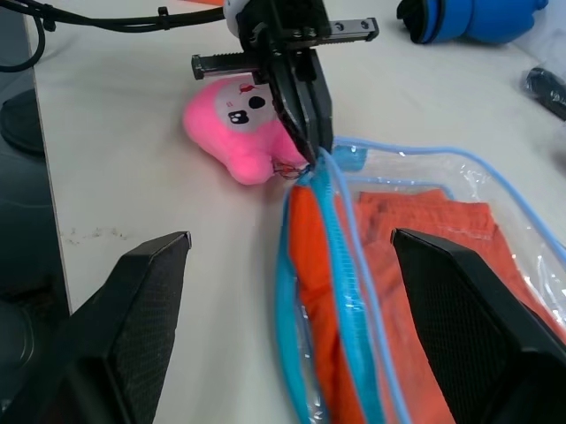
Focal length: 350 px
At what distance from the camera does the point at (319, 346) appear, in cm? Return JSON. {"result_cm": 18.7}
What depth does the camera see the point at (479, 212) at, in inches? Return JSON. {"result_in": 10.5}
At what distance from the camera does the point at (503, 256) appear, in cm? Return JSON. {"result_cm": 25.5}
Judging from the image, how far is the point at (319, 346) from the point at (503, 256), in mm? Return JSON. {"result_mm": 165}
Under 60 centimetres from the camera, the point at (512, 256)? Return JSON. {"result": true}
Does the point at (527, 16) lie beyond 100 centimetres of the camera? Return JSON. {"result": false}
